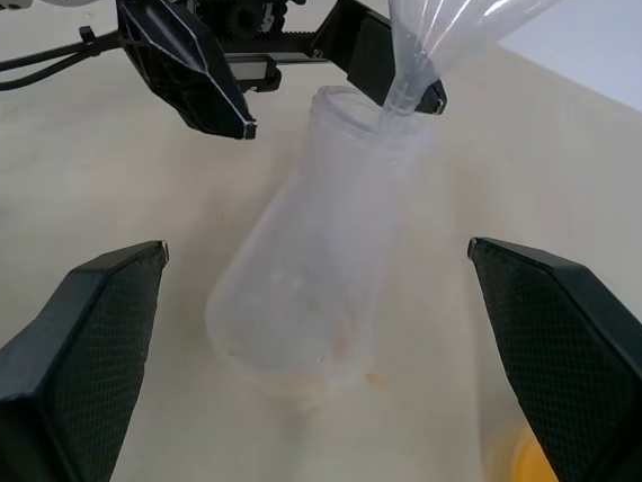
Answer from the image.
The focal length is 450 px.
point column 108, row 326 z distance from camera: 0.068 m
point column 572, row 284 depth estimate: 0.072 m
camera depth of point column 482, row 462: 0.204 m
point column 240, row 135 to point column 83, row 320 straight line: 0.073 m
